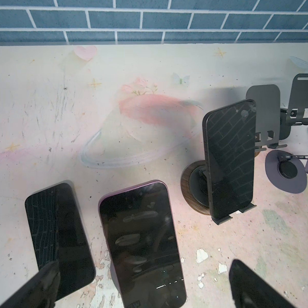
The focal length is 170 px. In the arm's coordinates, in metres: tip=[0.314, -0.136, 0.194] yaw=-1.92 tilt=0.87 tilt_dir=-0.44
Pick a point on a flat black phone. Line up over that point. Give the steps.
Flat black phone: at (60, 234)
Where the gripper would land: (132, 259)
Gap right in the image ≈ -0.104 m
Gap up in the image ≈ 0.028 m
Image right, in the arm's axes = (cos(yaw), sin(yaw)) = (cos(-1.92), sin(-1.92)) = (-0.342, -0.940)
Image up, in the arm's axes = (-sin(yaw), cos(yaw)) = (0.940, -0.342)
Move = gap right × image right + gap up × image up = -0.104 × (-0.342, -0.940) + 0.028 × (0.940, -0.342) = (0.062, 0.088) m
Target = tip + move = (0.314, -0.136) + (0.062, 0.088) = (0.376, -0.048) m
Length of the move = √(0.062² + 0.088²) = 0.108 m
Already lined up (within 0.02 m)? 0.108 ≥ 0.02, so no
